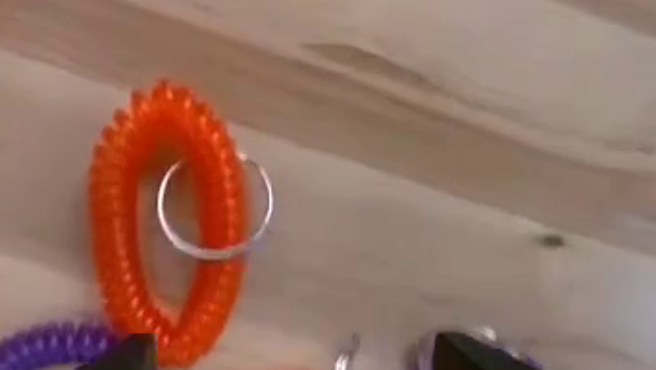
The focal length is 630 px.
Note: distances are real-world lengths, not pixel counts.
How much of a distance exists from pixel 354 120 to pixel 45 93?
0.066 meters

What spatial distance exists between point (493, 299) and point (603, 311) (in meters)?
0.030

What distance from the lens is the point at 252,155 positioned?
138 millimetres

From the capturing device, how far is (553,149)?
5.88 inches

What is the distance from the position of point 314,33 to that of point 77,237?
68 mm

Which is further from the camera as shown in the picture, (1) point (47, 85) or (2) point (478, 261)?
(2) point (478, 261)

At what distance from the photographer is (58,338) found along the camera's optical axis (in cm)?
13.6

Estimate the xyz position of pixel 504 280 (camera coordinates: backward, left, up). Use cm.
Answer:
(-15.4, -4.2, -2.3)

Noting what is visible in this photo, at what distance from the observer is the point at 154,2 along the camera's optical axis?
0.421 feet

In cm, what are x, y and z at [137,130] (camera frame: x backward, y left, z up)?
(-12.8, 4.0, 1.1)

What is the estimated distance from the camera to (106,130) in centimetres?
13.0

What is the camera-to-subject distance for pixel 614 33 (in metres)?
0.146

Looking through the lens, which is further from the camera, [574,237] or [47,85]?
[574,237]

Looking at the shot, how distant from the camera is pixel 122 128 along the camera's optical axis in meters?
0.128

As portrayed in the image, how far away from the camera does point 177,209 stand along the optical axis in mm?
137
